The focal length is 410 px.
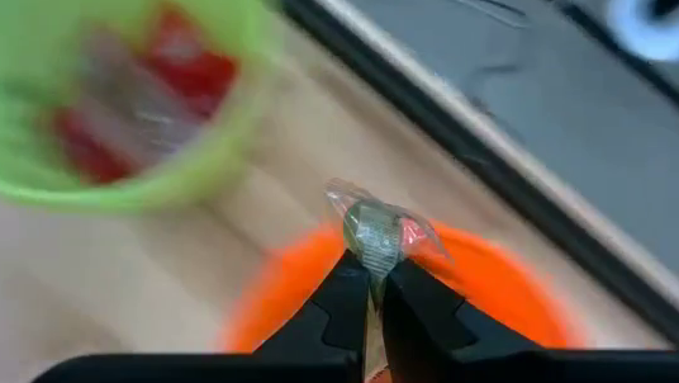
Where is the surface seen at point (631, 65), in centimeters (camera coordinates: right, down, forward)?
(99.6, -42.9, 139.7)

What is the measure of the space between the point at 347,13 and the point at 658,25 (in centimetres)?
162.9

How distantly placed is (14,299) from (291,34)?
0.246 meters

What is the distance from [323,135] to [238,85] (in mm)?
67

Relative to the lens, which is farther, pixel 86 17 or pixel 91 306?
pixel 91 306

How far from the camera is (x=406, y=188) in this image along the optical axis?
0.924 ft

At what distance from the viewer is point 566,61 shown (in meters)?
1.374

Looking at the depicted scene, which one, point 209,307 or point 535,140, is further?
point 535,140

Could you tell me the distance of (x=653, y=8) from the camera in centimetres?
143.5

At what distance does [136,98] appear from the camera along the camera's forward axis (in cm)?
24.5

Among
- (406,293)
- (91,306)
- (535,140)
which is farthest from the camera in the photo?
(535,140)

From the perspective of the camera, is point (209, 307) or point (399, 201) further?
point (399, 201)

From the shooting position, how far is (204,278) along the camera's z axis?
0.842ft

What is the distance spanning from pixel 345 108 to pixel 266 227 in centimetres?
10.0

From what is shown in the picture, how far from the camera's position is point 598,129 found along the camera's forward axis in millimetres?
1321

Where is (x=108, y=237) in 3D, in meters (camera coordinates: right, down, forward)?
(-0.145, 0.029, 0.257)

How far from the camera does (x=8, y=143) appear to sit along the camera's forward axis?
17.9 centimetres

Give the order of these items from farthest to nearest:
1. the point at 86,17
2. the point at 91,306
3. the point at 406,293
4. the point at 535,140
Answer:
the point at 535,140 > the point at 91,306 > the point at 86,17 > the point at 406,293

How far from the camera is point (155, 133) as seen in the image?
0.791ft

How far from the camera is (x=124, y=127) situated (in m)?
0.241

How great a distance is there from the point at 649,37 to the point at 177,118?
1.712 m

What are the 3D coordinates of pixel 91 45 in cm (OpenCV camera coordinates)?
(-14.1, -8.4, 23.6)

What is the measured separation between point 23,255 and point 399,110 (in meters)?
0.260
